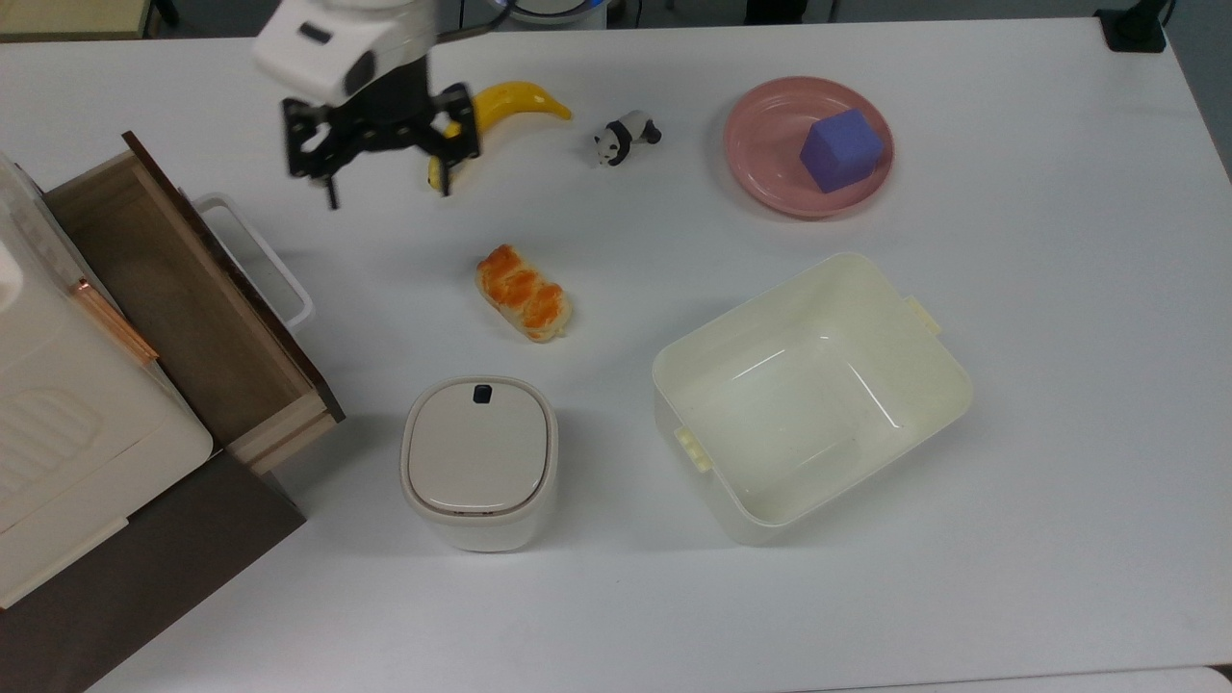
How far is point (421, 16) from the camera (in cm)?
55.5
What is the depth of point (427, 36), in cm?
57.5
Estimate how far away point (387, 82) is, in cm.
58.8
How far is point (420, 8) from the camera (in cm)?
54.9
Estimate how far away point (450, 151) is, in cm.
70.2
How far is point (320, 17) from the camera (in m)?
0.534
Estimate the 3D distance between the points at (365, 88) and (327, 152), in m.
0.112
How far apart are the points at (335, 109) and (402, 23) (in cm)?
10.3
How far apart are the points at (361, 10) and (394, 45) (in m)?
0.030
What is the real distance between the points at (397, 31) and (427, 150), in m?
0.143
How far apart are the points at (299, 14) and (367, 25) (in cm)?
4.3
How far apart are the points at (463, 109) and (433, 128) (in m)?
0.045
